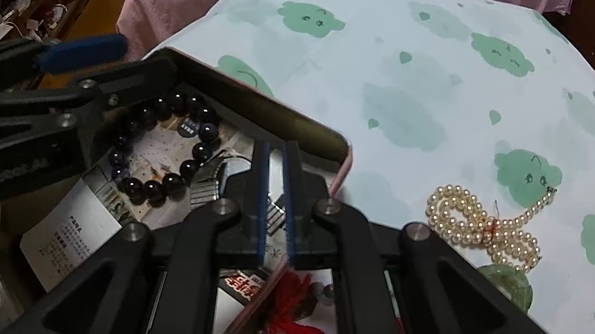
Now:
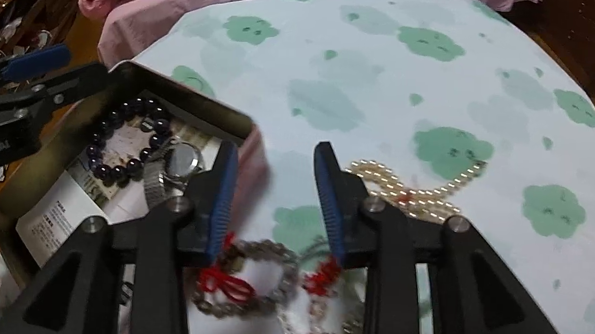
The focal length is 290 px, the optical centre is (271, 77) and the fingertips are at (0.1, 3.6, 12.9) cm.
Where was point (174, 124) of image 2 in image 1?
[223, 130]
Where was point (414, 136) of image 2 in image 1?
[494, 158]
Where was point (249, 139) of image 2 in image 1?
[344, 165]
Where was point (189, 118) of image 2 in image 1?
[243, 123]
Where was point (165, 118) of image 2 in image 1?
[213, 122]
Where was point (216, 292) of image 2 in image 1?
out of view
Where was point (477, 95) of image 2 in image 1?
[547, 116]
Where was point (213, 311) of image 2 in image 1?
out of view
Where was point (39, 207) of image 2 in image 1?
[49, 223]
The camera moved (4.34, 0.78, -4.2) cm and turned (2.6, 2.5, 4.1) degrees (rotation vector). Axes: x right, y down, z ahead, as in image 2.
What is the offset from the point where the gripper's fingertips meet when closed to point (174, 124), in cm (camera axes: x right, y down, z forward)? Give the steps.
In image 1: (223, 130)
Lens distortion: too large to triangulate
Depth by eye ≈ 23.3 cm
Right of the camera ≈ -8.2 cm
Down from the camera ≈ 4.0 cm
Offset = (right, down, depth) - fingertips = (-8.2, 4.0, 23.3) - (0.1, 3.6, 12.9) = (-8.3, 0.4, 10.4) cm
Would closing now pinch that exact spot? no
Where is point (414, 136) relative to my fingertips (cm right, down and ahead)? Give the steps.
In image 1: (494, 158)
Lens distortion: too large to triangulate
Depth by eye ≈ 19.6 cm
Right of the camera ≈ 10.8 cm
Down from the camera ≈ 4.4 cm
Offset = (right, down, depth) - fingertips = (10.8, 4.4, 19.6) - (0.1, 3.6, 12.9) = (10.7, 0.8, 6.7) cm
Would closing now pinch that exact spot? no
